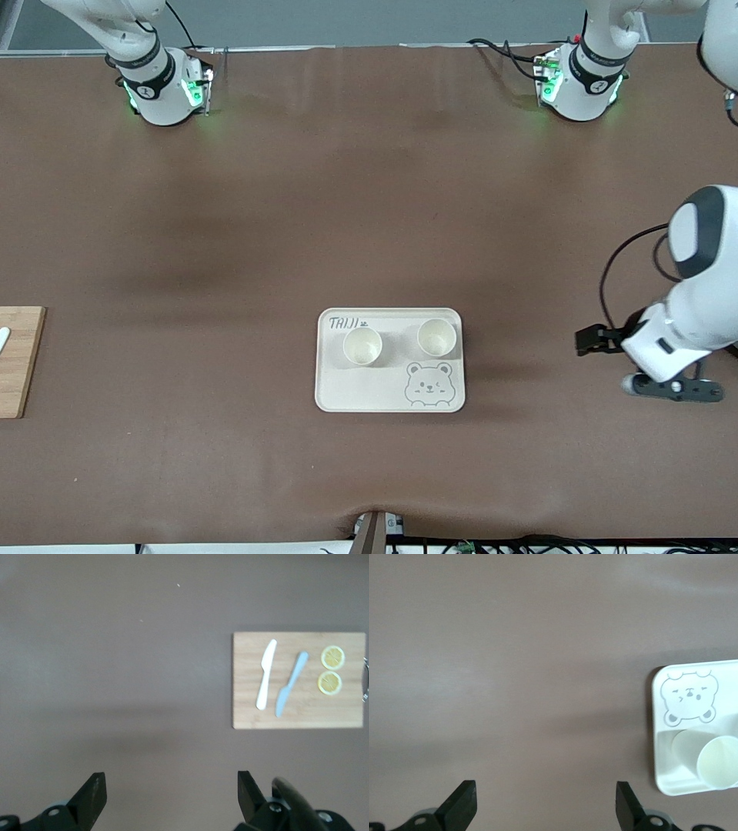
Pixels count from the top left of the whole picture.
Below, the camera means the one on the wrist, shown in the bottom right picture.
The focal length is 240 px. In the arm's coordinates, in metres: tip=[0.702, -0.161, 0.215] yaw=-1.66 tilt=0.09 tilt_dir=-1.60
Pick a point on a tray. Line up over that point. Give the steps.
Tray: pixel (731, 682)
Spot straight below the gripper: (542, 732)
Offset right in the picture ≈ 0.320 m
Offset up in the picture ≈ 0.074 m
Picture right, in the arm's axes = (cos(yaw), sin(yaw)) = (cos(-1.66), sin(-1.66)) = (-0.089, -0.996)
Picture up, in the arm's axes = (-sin(yaw), cos(yaw)) = (0.996, -0.089)
Move = offset right × picture right + offset up × picture up = 0.320 × (-0.089, -0.996) + 0.074 × (0.996, -0.089) = (0.045, -0.325) m
Target = tip + move = (0.702, -0.161) + (0.045, -0.325) = (0.747, -0.486) m
Distance to move = √(0.045² + (-0.325)²) = 0.328 m
Lined up already (within 0.02 m)? 0.328 ≥ 0.02, so no
